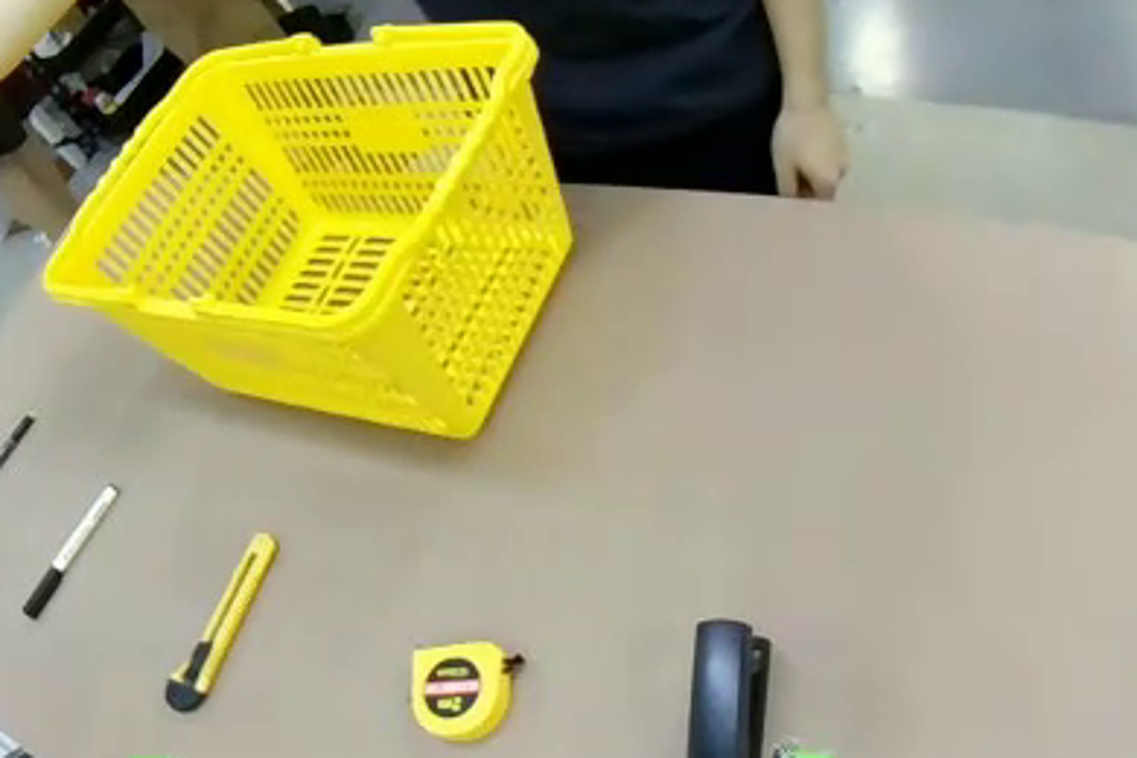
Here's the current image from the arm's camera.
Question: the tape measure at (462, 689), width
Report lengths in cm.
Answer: 6.1cm

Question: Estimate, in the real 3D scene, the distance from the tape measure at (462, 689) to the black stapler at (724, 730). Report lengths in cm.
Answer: 17.2cm

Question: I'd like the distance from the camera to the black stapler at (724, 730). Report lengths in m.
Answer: 0.513m

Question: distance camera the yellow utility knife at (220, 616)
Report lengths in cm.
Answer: 75.0cm

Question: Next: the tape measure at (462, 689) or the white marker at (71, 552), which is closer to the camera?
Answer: the tape measure

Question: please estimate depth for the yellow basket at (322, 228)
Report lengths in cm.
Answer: 93.4cm

